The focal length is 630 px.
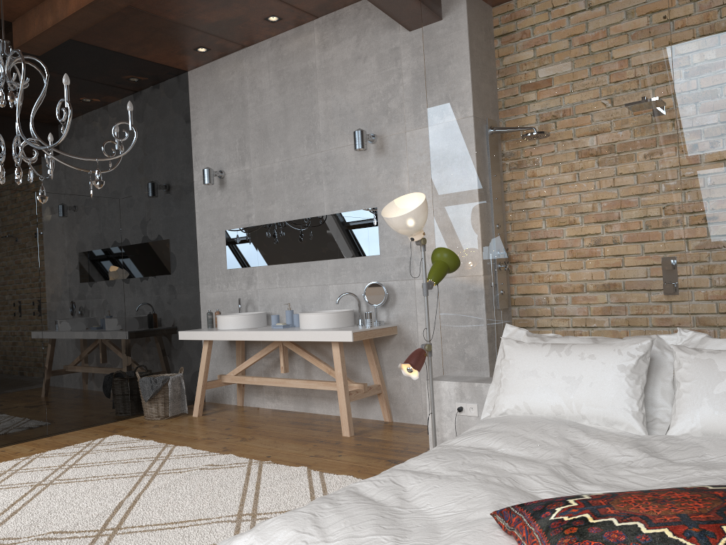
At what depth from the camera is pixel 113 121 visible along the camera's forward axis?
5.73m

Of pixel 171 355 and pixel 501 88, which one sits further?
pixel 171 355

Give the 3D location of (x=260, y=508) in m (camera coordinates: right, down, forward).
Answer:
(-0.50, 1.16, 3.10)

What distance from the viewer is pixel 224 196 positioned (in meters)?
6.11

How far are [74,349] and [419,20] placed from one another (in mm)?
3859

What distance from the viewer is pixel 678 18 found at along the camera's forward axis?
10.1 ft

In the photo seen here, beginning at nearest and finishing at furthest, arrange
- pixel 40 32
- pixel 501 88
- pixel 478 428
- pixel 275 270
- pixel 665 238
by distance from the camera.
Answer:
pixel 478 428 < pixel 665 238 < pixel 501 88 < pixel 40 32 < pixel 275 270

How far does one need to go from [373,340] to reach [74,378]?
2559 mm

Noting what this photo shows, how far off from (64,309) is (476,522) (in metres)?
4.54

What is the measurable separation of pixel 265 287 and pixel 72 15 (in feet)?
8.64

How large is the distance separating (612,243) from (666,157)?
0.49 meters

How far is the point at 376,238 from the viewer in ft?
16.4

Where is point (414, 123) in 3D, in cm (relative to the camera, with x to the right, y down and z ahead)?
(39, -113, 476)

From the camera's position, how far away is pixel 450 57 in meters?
3.84

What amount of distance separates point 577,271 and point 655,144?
75 cm

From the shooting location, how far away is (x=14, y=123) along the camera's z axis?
16.5 ft

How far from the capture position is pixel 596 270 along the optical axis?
3331 mm

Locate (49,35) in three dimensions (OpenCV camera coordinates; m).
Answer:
(-2.41, -1.82, 4.85)

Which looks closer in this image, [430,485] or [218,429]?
[430,485]

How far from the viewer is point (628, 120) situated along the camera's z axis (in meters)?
3.22

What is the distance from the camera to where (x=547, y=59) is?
347cm

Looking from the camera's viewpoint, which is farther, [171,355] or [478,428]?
[171,355]

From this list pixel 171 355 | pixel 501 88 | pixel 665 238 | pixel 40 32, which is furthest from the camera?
pixel 171 355
